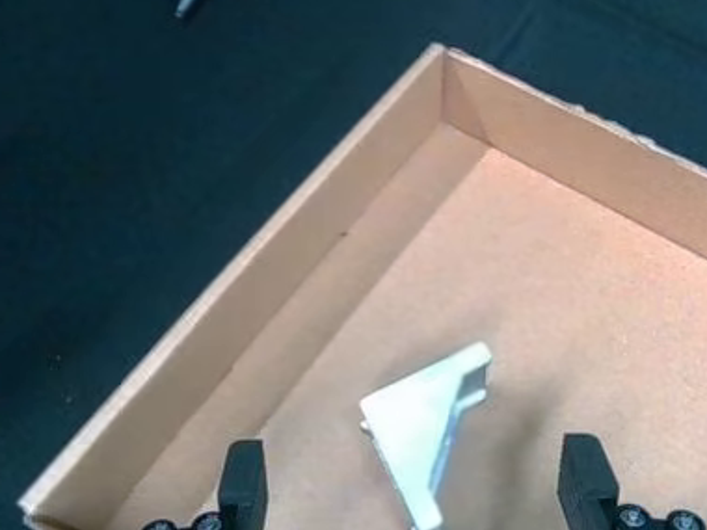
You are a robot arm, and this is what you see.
What distance separates the surface at [285, 134] from the camera?
a. 14.8 cm b. 59.8 cm c. 29.8 cm d. 120.1 cm
=> c
how far is it the surface at [393, 395] to the surface at [614, 356]
a. 2.2 cm b. 5.4 cm c. 3.5 cm d. 8.5 cm
=> d
What depth would a depth sensor at the camera report for the surface at [639, 23]?
a. 19.0 cm b. 11.4 cm c. 31.6 cm d. 52.4 cm
=> c
So is the surface at [136, 101] further from the camera than 20 cm, would you say?
a. Yes b. No
=> a
